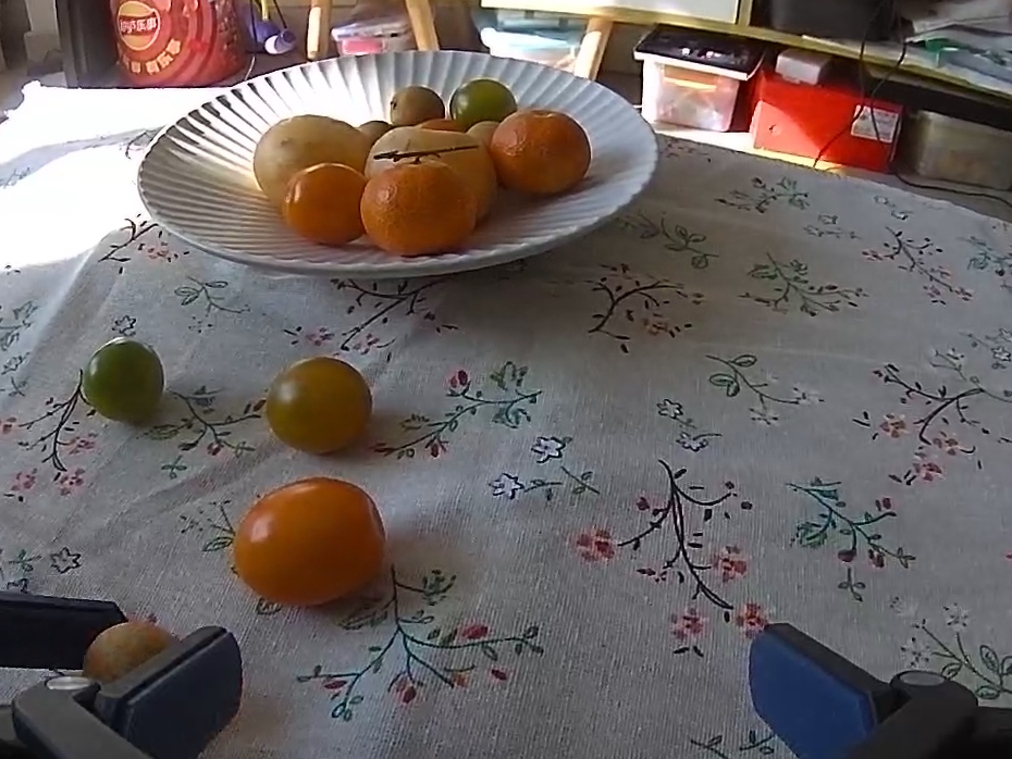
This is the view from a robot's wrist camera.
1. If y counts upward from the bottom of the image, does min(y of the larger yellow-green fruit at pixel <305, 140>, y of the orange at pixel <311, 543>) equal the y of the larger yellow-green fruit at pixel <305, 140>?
No.
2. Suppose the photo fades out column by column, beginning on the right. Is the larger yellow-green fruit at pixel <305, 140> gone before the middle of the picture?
No.
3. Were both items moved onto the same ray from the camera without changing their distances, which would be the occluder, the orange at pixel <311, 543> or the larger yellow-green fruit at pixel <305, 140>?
The orange.
